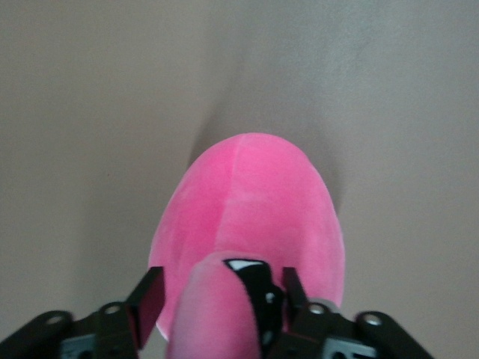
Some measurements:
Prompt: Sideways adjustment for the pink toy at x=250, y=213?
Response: right: 1.5cm

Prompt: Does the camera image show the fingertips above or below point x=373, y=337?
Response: above

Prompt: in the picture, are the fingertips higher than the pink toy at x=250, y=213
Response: no

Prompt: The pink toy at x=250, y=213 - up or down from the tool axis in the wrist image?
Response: up

